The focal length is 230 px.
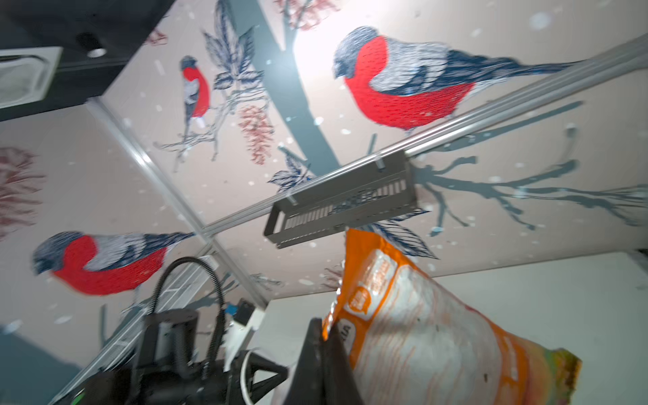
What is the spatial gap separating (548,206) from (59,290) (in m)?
1.215

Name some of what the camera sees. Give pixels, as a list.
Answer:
- orange packet [420, 336]

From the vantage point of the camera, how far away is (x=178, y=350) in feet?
1.022

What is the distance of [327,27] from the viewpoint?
1.619 feet

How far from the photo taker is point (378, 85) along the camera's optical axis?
0.517m

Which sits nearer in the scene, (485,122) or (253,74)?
(485,122)

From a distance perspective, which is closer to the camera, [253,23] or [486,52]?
[486,52]

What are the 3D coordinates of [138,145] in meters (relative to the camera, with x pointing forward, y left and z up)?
(0.794, 0.647, 0.176)

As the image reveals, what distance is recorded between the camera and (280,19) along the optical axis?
20.21 inches

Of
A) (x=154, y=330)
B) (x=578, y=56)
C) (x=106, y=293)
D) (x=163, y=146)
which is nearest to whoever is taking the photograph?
(x=154, y=330)

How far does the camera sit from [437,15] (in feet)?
1.407

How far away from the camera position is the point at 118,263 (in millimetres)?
688

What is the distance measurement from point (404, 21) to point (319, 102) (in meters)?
0.233

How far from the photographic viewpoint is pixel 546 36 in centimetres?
39.7

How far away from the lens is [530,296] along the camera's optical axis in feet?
1.753

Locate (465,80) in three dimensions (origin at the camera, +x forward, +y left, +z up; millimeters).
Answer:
(463, -290, 227)

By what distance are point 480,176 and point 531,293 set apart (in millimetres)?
286

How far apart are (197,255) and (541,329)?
1.017m
